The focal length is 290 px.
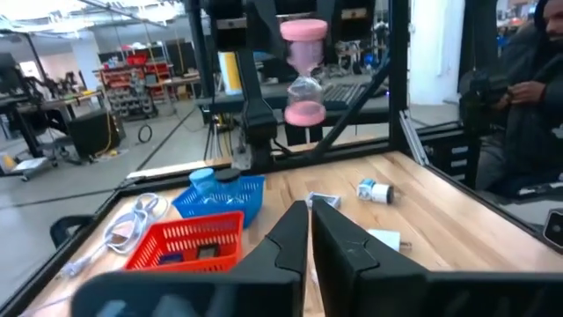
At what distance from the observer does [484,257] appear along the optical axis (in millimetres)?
375

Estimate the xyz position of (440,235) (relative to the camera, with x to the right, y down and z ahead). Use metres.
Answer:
(0.236, 0.112, 0.427)

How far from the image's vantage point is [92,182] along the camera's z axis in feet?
10.31

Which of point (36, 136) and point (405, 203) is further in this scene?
point (36, 136)

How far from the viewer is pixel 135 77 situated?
463.1 cm

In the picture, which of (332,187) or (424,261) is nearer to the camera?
(424,261)

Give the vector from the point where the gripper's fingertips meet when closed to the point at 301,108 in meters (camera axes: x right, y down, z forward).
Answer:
(0.008, -0.073, 0.186)

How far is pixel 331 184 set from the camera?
63.0 centimetres

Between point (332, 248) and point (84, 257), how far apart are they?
551mm

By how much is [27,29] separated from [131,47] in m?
1.27

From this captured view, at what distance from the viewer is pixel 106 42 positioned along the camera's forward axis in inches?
171.90

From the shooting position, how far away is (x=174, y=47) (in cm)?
471.8

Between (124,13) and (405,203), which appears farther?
(124,13)

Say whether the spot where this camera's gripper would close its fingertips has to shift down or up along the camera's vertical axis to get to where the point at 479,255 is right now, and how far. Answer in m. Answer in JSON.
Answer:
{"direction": "down", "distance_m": 0.108}

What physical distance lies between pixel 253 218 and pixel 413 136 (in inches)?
17.26

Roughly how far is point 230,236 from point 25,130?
14.202 ft

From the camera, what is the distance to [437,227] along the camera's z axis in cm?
44.5

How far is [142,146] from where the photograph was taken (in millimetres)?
4146

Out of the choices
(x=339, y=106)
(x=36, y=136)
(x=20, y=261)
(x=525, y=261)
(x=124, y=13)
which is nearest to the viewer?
(x=525, y=261)

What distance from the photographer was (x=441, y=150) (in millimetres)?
768

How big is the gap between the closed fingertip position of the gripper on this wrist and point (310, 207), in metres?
0.41

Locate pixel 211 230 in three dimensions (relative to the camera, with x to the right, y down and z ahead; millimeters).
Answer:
(-118, 112, 463)

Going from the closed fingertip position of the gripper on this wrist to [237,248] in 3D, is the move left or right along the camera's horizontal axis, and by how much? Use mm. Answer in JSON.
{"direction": "left", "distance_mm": 71}

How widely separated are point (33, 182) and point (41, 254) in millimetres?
1872

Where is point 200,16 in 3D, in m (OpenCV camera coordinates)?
(-0.308, -0.532, 1.040)

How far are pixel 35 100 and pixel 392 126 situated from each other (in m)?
4.26

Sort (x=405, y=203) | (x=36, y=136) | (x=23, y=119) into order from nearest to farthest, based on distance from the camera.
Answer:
(x=405, y=203) < (x=23, y=119) < (x=36, y=136)
